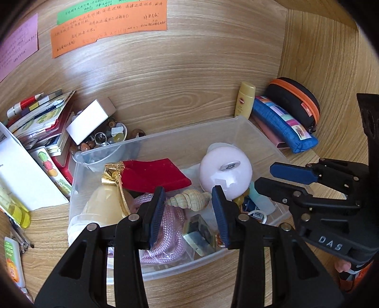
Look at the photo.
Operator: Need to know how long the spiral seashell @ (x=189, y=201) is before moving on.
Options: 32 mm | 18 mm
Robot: 32 mm
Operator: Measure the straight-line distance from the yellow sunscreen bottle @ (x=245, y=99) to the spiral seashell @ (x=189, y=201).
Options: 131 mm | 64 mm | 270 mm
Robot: 270 mm
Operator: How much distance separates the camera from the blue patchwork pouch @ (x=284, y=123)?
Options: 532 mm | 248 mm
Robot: 248 mm
